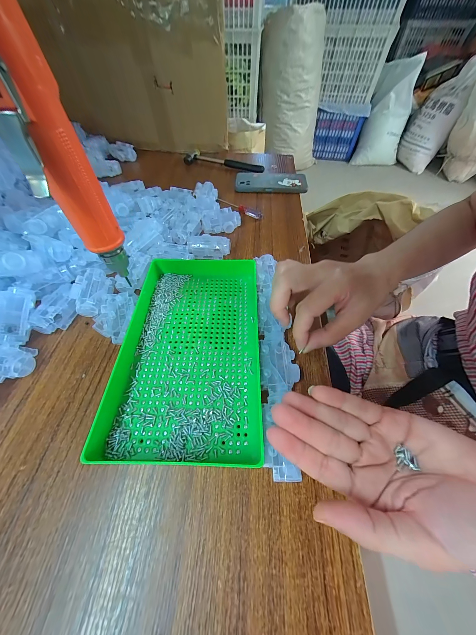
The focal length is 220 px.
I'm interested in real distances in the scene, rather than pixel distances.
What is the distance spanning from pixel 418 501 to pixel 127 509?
218mm

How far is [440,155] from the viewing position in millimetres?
1717

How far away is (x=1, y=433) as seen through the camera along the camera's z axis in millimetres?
221

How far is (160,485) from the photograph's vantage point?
0.198m

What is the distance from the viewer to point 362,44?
4.572 ft

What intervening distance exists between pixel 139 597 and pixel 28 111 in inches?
12.72

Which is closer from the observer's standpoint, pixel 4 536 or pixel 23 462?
pixel 4 536

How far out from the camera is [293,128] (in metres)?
1.565

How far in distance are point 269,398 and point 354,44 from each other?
2.281m

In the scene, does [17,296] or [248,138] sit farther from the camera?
[248,138]

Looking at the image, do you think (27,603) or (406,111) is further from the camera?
(406,111)

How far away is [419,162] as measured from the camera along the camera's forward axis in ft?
5.823

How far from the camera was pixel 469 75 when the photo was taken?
140.0 centimetres

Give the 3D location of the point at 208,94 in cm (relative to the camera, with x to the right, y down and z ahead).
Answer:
(-8.1, -60.6, 59.6)

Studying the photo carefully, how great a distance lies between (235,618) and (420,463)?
170mm

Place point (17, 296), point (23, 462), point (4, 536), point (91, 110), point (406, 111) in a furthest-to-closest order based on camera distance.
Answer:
point (406, 111), point (91, 110), point (17, 296), point (23, 462), point (4, 536)

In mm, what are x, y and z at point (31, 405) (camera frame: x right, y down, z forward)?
(-221, 95, 235)

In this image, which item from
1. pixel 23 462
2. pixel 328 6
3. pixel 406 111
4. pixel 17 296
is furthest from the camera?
pixel 406 111

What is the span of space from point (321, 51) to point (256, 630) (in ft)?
7.659

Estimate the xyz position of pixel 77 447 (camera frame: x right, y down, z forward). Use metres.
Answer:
(-0.157, 0.127, 0.214)

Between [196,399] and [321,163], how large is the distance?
239.9 cm

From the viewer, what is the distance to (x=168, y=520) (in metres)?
0.185

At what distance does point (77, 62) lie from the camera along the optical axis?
48.3 cm
